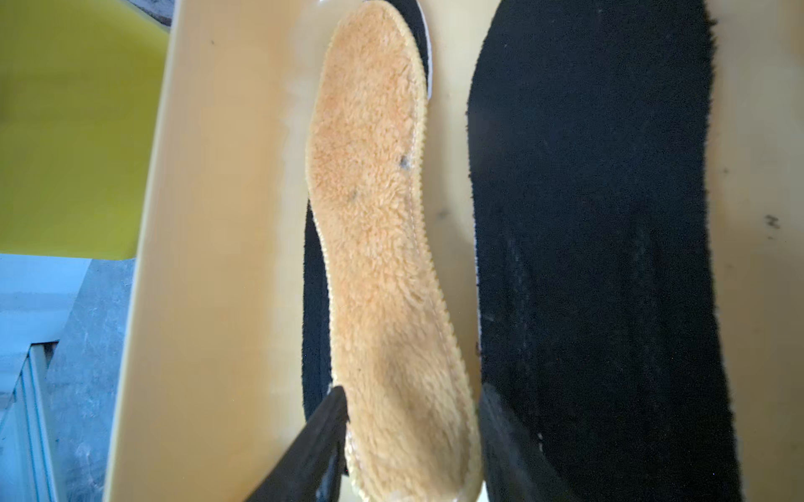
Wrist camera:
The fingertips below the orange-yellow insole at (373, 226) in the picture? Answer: Yes.
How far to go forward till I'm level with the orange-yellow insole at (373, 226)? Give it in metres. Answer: Around 0.051 m.
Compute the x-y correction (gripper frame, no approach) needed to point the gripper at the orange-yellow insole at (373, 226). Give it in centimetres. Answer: 1.6 cm left, 3.9 cm up.
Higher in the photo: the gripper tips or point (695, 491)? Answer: The gripper tips.
